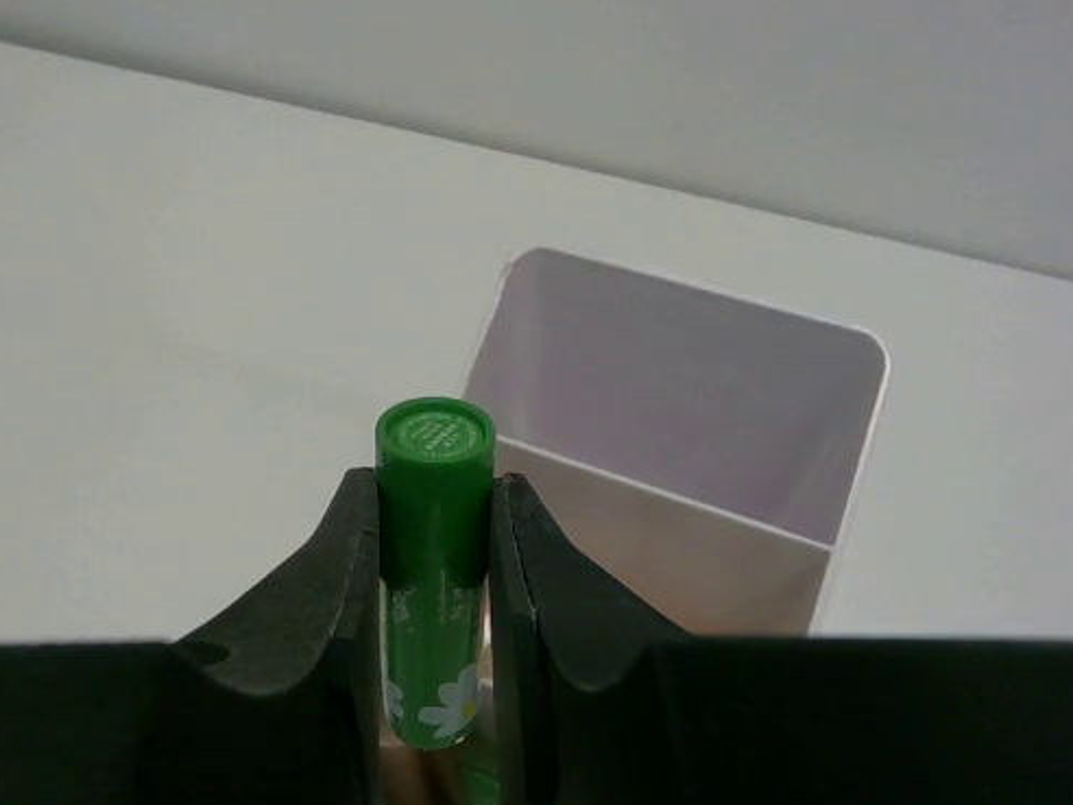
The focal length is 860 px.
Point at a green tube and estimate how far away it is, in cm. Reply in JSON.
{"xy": [432, 439], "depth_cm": 12.3}
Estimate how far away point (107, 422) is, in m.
0.36
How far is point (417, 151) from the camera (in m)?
0.47
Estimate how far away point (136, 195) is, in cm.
45.7
